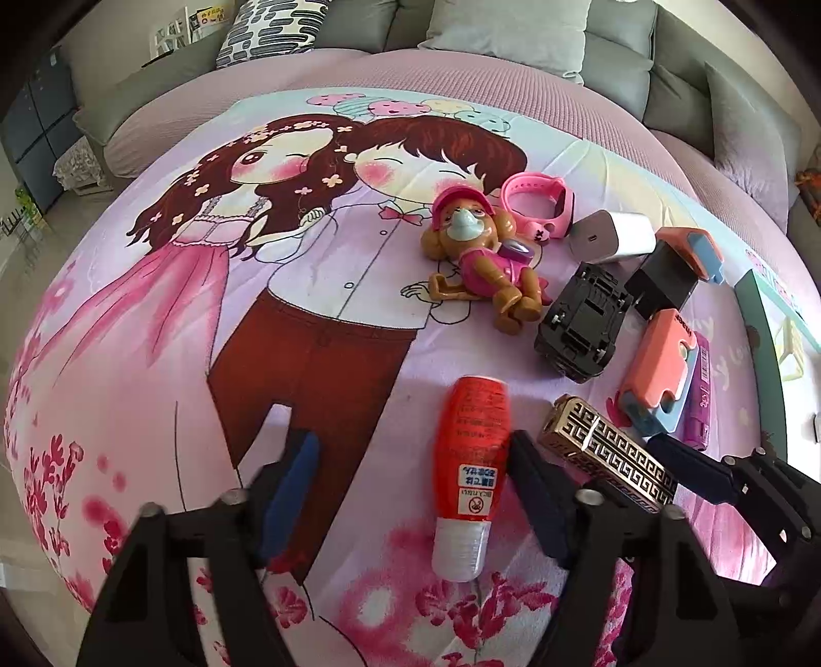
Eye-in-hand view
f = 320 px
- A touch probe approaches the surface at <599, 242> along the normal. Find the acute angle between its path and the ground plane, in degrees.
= 0
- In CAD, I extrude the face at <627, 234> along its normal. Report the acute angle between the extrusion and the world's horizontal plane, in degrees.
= 54
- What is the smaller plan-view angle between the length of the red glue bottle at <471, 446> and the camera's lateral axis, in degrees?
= 81
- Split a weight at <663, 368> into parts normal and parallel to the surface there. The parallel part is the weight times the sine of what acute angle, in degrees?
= 3
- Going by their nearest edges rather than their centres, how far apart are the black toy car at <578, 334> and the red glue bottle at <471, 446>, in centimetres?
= 2
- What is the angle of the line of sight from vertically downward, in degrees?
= 30
